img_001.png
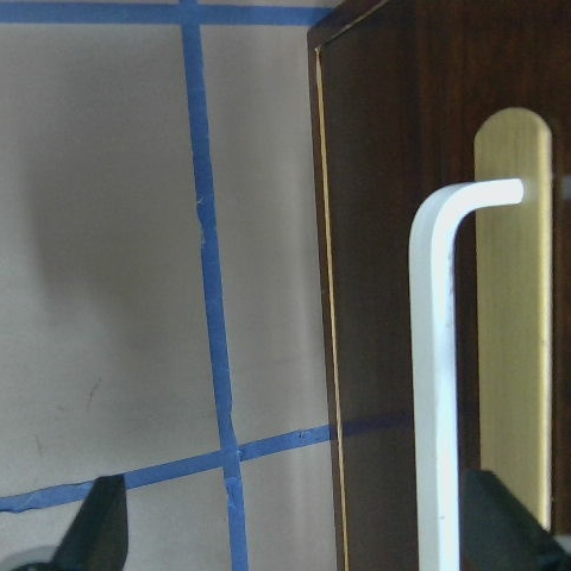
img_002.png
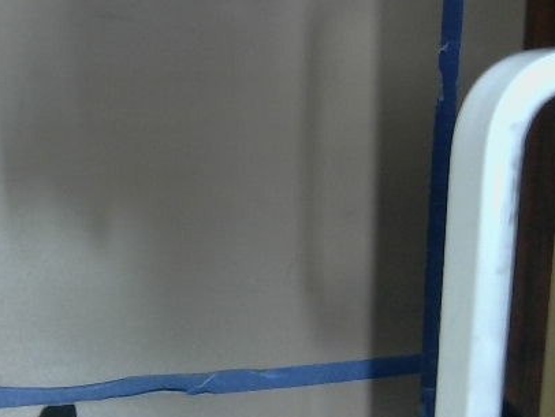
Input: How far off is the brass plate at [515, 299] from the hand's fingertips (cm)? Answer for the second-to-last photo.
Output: 8.8 centimeters
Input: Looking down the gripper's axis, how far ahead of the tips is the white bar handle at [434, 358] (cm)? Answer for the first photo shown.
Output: 0.6 centimeters
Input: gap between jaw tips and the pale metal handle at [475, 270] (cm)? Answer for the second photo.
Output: 6.2 centimeters
